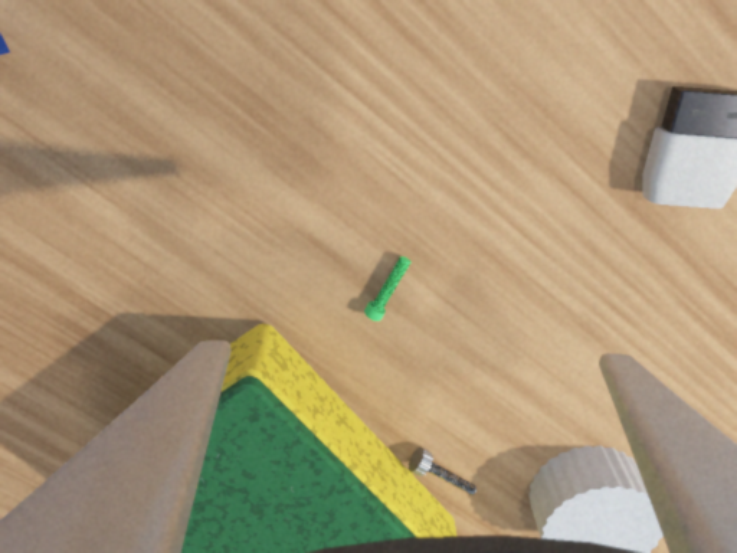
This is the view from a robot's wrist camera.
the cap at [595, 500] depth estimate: 21.9 centimetres
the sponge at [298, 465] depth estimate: 19.2 centimetres
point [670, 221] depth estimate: 19.6 centimetres
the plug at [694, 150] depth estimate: 17.6 centimetres
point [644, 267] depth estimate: 20.3 centimetres
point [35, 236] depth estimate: 19.7 centimetres
